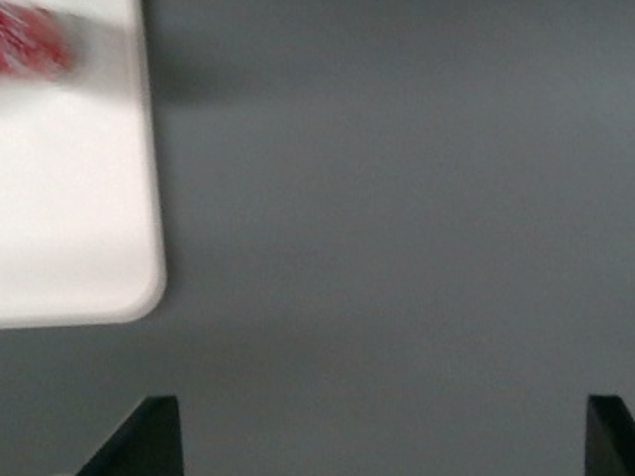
What distance is the spot at x=131, y=166 from the camera at, in m? 0.485 metres
So how far away from us is the spot at x=175, y=97 in this picture, in m? 0.477 metres
quick check: the spot at x=491, y=419 or the spot at x=625, y=52 closer to cam? the spot at x=625, y=52
What distance separates the spot at x=282, y=357 from the camera, in m? 0.510 metres
